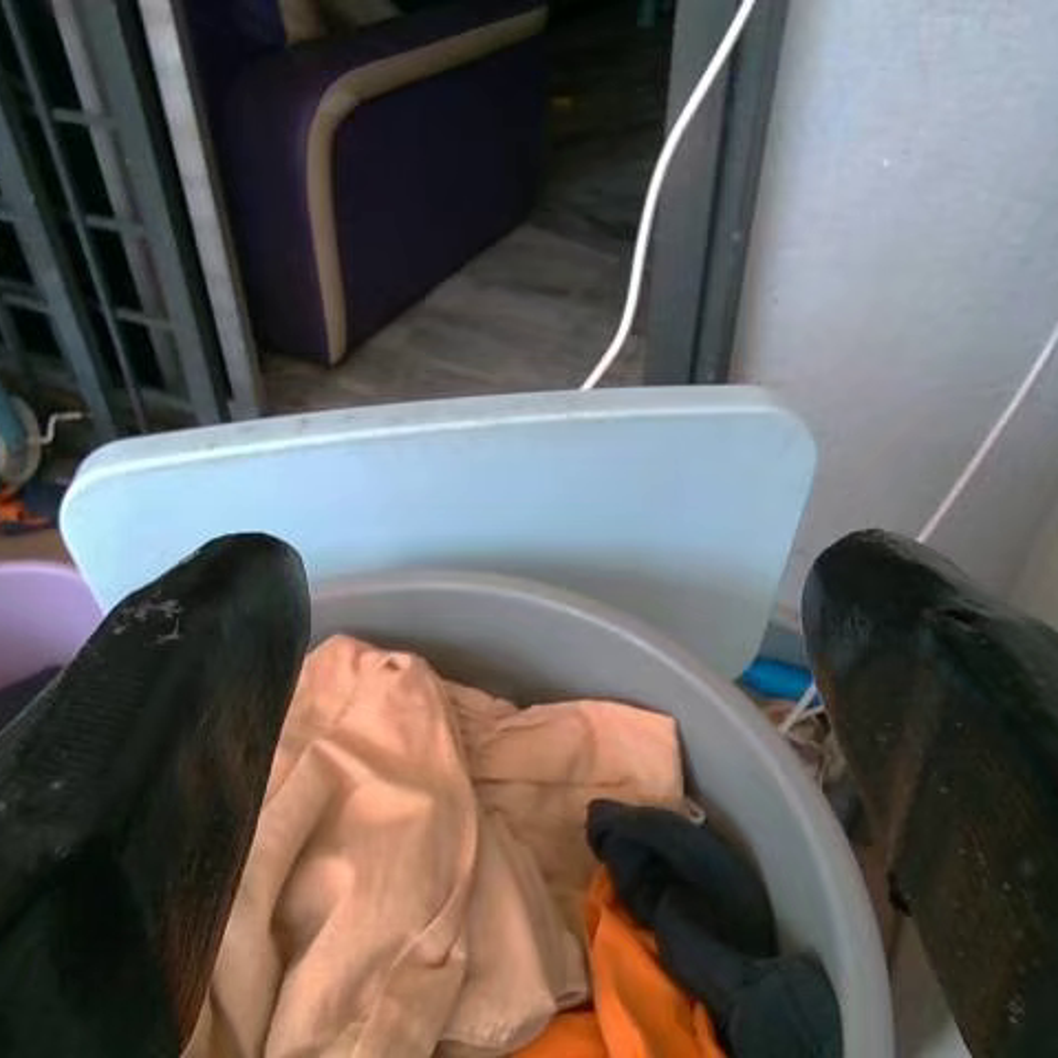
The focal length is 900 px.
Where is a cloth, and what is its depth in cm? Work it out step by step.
Pixel: (688, 887)
Edge pixels: (664, 963), (765, 896)
Size in the image = √((765 - 664)² + (963 - 896)²) = 121 px
True size ≈ 4.6 cm
Distance = focal length × true size / size in the image = 900 × 4.6 / 121 = 34.2 cm
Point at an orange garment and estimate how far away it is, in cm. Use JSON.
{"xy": [644, 1015], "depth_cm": 32.5}
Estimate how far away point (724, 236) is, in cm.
81.7
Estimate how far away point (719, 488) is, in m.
0.454
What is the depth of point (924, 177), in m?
0.763
